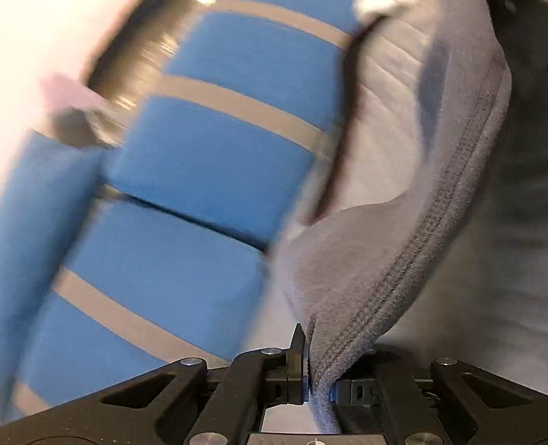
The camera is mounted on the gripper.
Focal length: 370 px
How far does the camera sit from the surface at (457, 386), in metres?
0.069m.
Please compare the surface at (173, 260) and the surface at (220, 434) and say which is nearer to the camera.
The surface at (220, 434).
Find which of the surface at (304, 67) and the surface at (74, 329) lies farther from the camera.
The surface at (304, 67).
